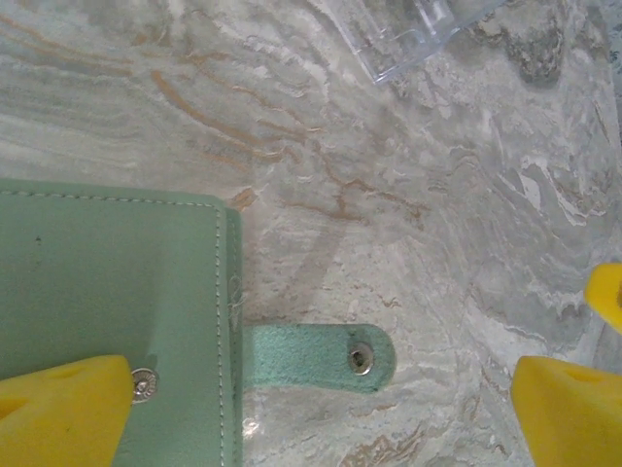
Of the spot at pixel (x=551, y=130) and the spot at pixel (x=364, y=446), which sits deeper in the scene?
The spot at pixel (x=551, y=130).
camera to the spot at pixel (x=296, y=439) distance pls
145 mm.
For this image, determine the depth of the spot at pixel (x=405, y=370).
184 mm.
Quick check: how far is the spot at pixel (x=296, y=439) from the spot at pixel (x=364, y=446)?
37 mm.
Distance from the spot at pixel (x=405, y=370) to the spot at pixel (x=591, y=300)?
84 mm.
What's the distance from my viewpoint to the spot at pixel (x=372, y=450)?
168 mm.
